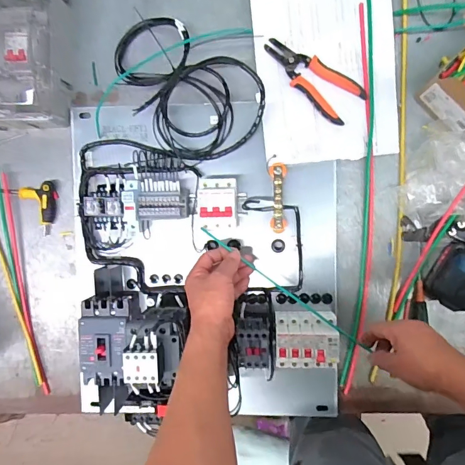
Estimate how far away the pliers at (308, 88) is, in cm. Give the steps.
Opposite edges: (264, 48), (343, 122)
Physical size parallel to the image plane ≈ 16.7 cm
Apparent size = √((343 − 264)² + (122 − 48)²) = 108 px
Focal length ≈ 390 px
Depth = focal length × physical size / apparent size = 390 × 16.7 / 108 = 60.3 cm
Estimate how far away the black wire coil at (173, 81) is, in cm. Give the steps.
Opposite edges: (116, 47), (253, 135)
Physical size parallel to the image plane ≈ 24.9 cm
Apparent size = √((253 − 116)² + (135 − 47)²) = 163 px
Depth = focal length × physical size / apparent size = 390 × 24.9 / 163 = 59.6 cm
